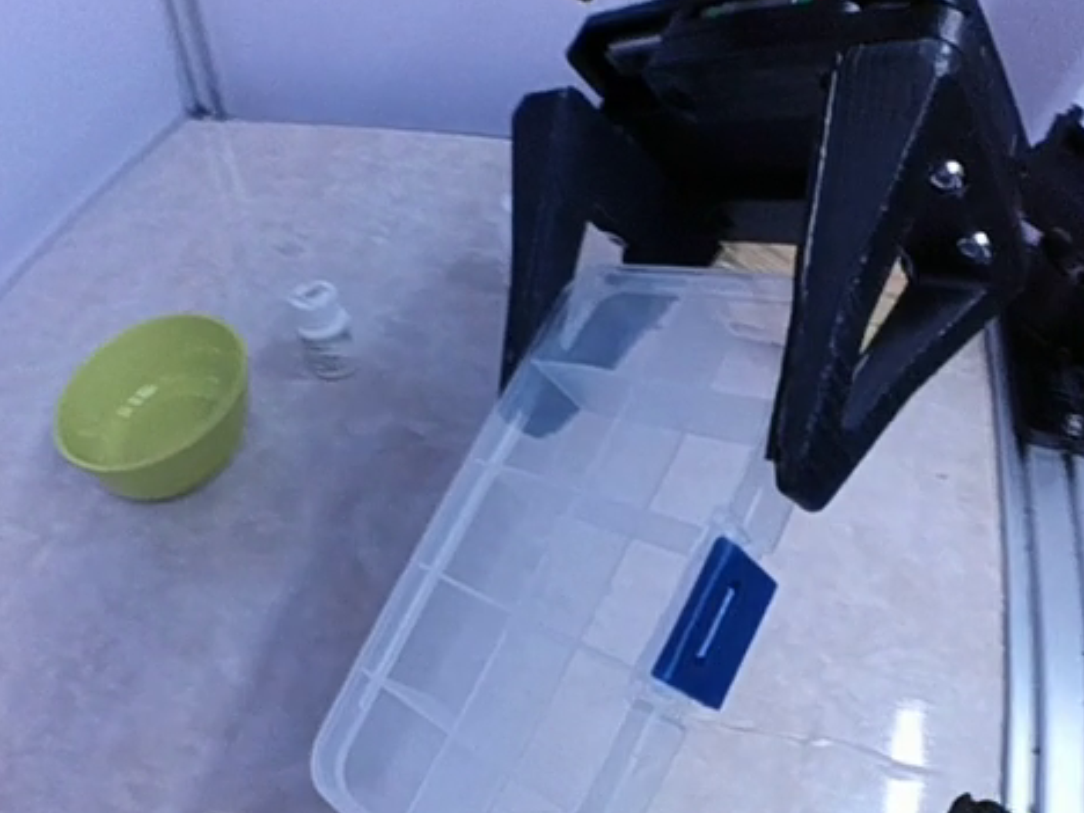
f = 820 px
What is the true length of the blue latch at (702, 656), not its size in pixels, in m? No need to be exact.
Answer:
Approx. 0.02 m
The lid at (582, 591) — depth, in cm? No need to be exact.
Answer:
Approx. 14 cm
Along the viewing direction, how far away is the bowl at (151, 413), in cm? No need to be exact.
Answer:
Approx. 42 cm
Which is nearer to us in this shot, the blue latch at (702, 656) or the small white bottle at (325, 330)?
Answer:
The blue latch
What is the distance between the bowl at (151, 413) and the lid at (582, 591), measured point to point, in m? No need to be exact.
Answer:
Approx. 0.37 m
